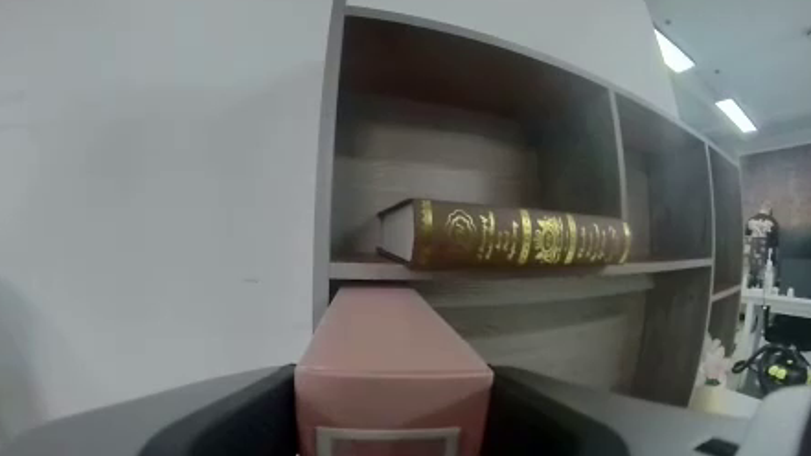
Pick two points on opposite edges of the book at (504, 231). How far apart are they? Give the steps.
Physical size: about 4.4 cm
Edges: (504, 208), (504, 269)
Size in pixels = 269 - 208 = 61 px
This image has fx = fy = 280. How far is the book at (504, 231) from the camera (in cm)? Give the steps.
Distance from the camera = focal length * physical size / size in pixels = 280 * 4.4 / 61 = 20.2 cm
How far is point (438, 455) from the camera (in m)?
0.065
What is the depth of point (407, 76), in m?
0.283
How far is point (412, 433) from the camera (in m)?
0.065
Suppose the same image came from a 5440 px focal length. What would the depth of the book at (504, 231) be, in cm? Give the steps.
Distance from the camera = focal length * physical size / size in pixels = 5440 * 4.4 / 61 = 392.4 cm
